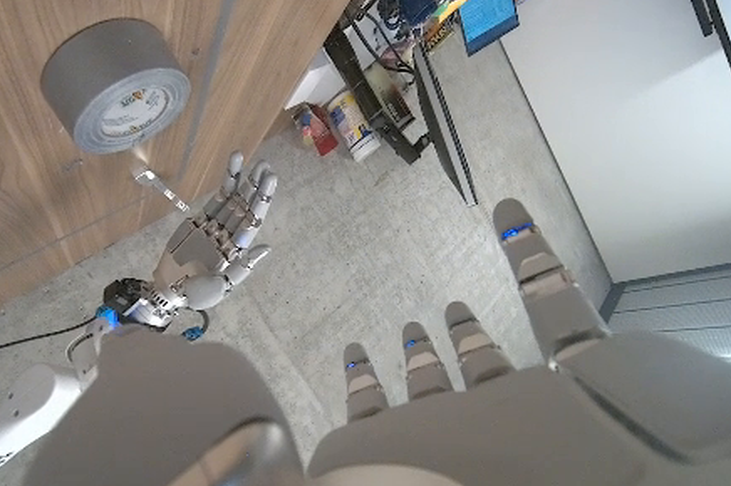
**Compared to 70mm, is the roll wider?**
Yep.

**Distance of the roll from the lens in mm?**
354mm.

